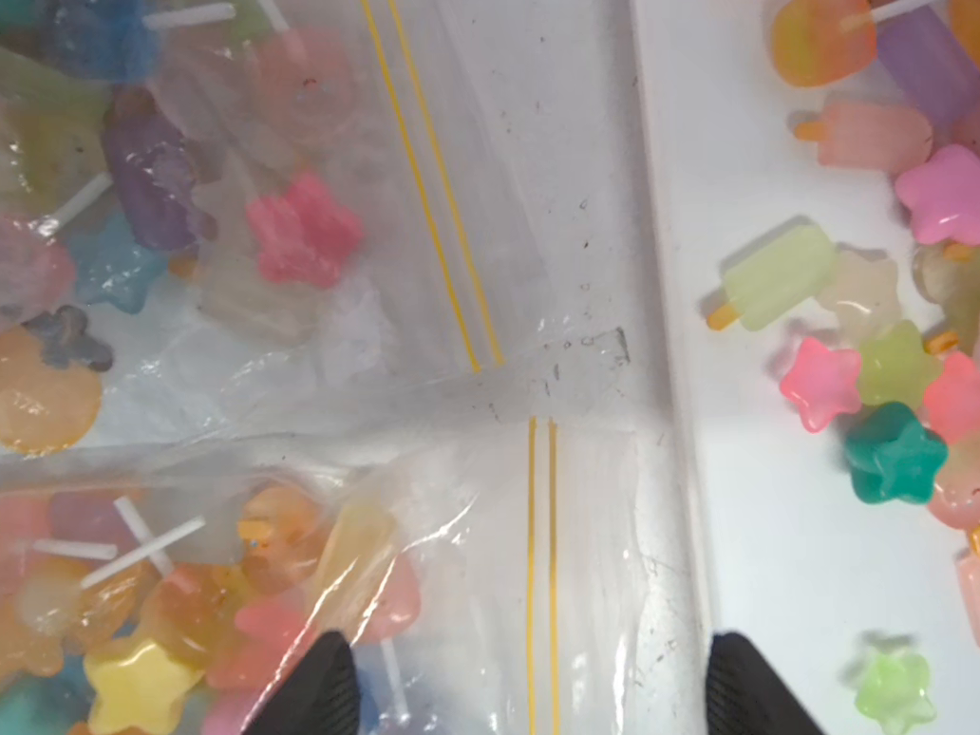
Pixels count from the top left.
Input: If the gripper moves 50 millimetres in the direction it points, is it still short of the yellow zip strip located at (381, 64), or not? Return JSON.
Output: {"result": true}
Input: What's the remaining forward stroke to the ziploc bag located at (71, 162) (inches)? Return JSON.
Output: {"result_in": 2.8}
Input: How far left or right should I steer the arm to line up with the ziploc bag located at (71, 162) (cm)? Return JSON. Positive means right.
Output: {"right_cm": -9.9}
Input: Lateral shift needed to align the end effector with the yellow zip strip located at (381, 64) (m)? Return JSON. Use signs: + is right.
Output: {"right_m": -0.036}
